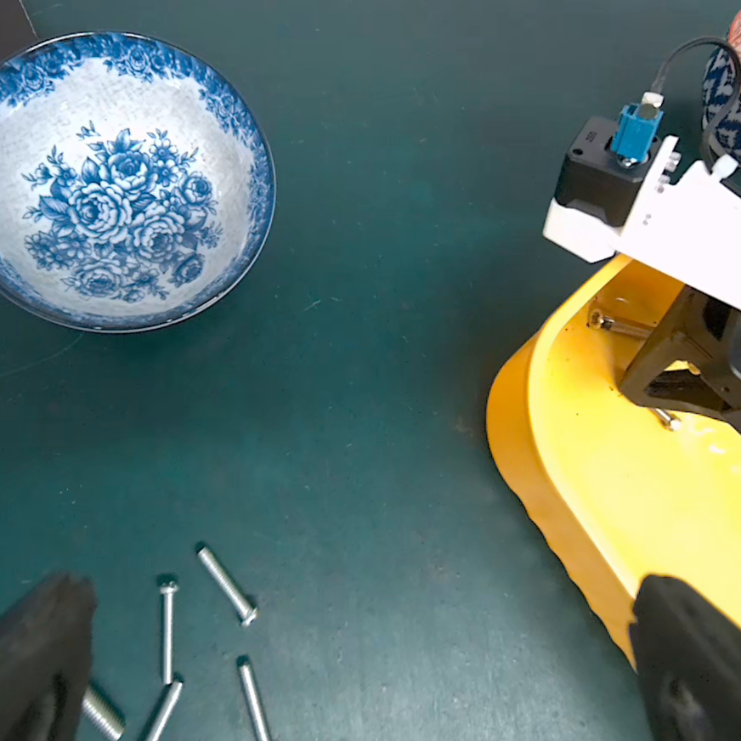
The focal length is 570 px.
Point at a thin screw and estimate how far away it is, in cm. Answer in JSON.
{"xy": [206, 555], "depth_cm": 23.0}
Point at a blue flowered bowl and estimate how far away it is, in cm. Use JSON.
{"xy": [110, 183], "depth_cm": 25.6}
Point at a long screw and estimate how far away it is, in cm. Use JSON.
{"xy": [166, 587], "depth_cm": 22.4}
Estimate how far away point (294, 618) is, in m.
0.235
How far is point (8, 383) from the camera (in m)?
0.233
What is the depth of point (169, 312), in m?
0.211
